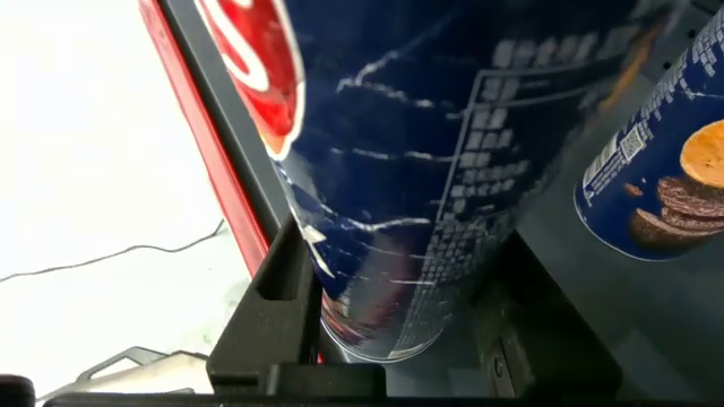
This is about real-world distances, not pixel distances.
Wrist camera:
Measure the straight-line distance from the spot at pixel (40,250) to the spot at pixel (164,253). Roughly is fine. Write numbers in words. -> four hundred two millimetres
Which has the larger distance to the camera, the spot at pixel (439,384) or the spot at pixel (164,253)? -> the spot at pixel (164,253)
Quick one: the spot at pixel (96,356) or the spot at pixel (644,147), which is farther out from the camera? -> the spot at pixel (96,356)
camera to the spot at pixel (432,390) distance pls
Roughly is fine. Write numbers in words. -> one hundred sixty-eight millimetres
